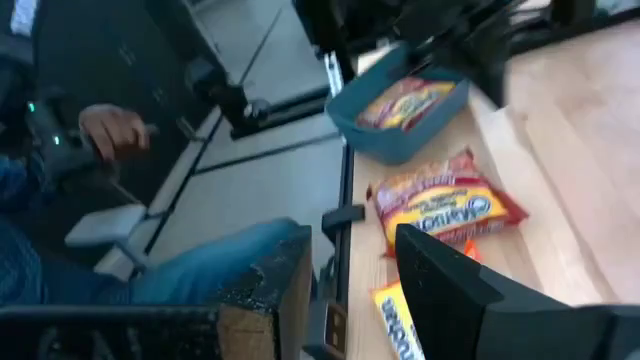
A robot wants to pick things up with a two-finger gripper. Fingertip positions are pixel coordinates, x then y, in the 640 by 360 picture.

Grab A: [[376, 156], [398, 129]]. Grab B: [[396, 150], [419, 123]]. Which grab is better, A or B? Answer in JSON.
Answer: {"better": "A", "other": "slips"}

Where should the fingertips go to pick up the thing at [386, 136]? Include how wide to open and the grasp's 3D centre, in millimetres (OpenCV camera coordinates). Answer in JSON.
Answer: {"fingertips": [[361, 157], [365, 126]], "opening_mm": 64, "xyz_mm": [57, -56, 440]}

